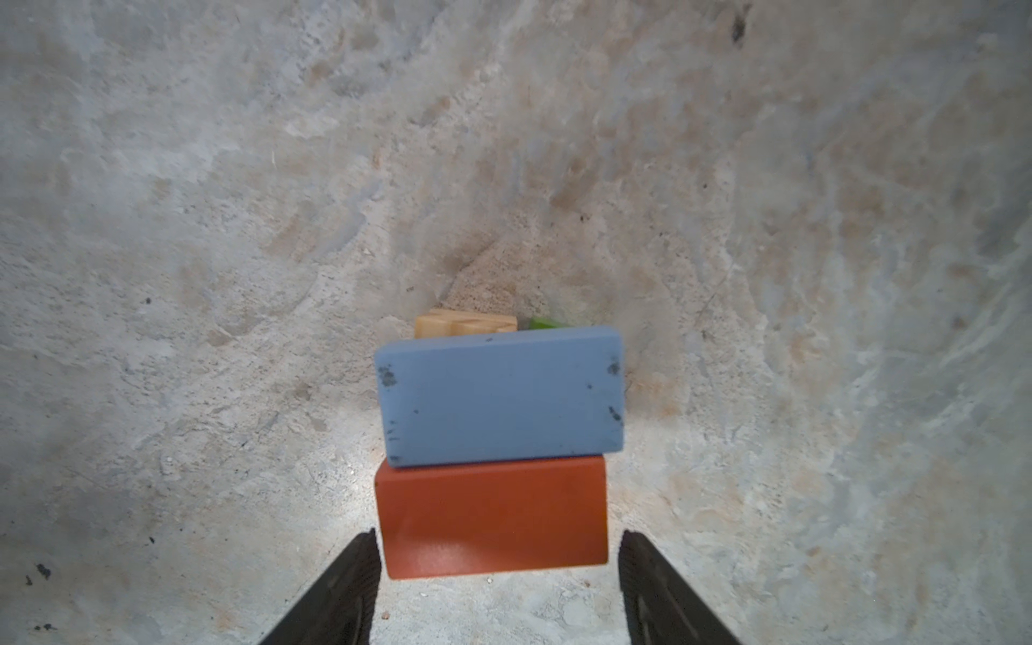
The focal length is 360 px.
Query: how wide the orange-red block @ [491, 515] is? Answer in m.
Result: I'd put it at 0.030m.
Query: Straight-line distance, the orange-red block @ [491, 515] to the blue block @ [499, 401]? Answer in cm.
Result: I'd say 2.9cm.
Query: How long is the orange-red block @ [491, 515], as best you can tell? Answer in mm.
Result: Maybe 60mm.
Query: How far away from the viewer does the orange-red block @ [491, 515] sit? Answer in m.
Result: About 0.095m from the camera.
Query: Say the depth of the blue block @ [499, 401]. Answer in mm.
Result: It's roughly 90mm from the lens.
